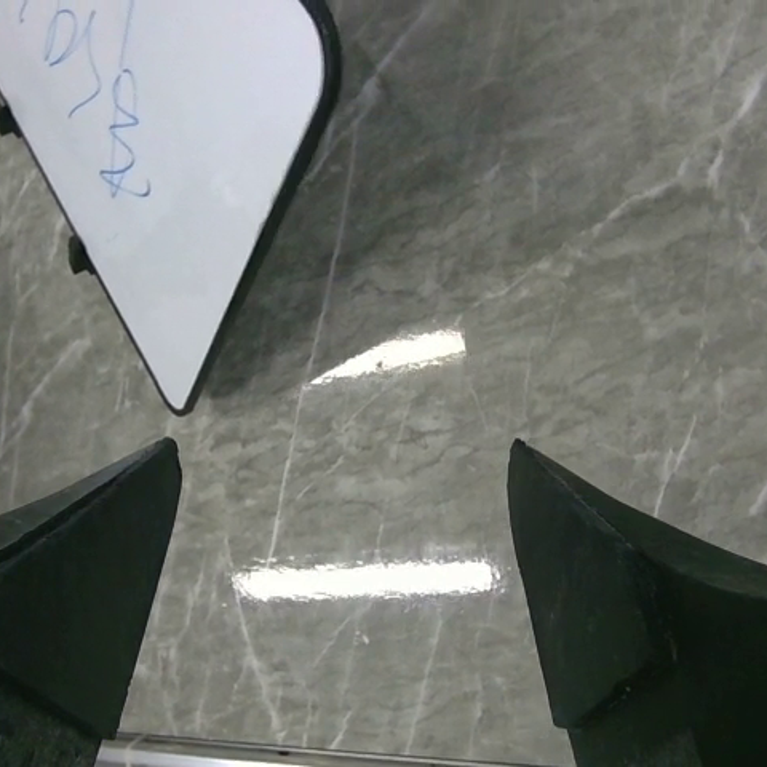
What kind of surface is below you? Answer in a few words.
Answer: Shiny grey marble-patterned surface
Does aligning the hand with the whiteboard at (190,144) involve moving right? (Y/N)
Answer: N
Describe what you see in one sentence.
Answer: Between and beyond two dark gripper fingers is a glossy grey veined surface with bright light reflections, and at the upper left is part of a white board with a black edge and blue handwriting.
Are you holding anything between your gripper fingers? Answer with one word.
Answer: No
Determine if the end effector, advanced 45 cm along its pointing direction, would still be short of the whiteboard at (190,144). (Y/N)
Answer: N
